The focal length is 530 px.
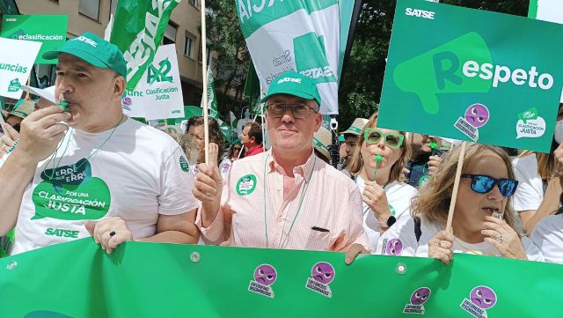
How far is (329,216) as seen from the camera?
2.34m

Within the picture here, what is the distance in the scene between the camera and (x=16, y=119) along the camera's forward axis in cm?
513

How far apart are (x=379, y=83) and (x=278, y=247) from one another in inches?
536

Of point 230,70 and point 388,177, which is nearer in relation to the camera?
point 388,177

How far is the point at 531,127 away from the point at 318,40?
2143 mm

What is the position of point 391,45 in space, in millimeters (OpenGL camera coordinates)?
(426, 441, -2064)

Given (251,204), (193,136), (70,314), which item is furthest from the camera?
(193,136)

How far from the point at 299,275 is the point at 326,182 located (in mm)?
563

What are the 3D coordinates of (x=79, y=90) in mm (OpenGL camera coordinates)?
(-841, 286, -2213)

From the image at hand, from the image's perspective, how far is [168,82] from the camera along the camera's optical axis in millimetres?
5824

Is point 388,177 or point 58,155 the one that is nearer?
point 58,155

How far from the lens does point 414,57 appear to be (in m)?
2.07

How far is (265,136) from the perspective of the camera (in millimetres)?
4918

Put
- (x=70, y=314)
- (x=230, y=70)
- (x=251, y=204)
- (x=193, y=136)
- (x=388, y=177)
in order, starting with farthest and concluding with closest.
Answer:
(x=230, y=70), (x=193, y=136), (x=388, y=177), (x=251, y=204), (x=70, y=314)

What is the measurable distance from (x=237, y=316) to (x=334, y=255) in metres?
0.43

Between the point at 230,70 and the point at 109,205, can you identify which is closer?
the point at 109,205

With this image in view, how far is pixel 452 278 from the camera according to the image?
1.99m

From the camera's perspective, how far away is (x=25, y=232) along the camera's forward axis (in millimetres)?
2193

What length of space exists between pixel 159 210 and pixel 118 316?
50cm

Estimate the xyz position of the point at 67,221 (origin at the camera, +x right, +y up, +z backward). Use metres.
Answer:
(-0.87, -0.25, -2.17)

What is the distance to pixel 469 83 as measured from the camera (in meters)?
2.10

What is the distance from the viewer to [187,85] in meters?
28.3

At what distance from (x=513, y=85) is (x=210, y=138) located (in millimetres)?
3526
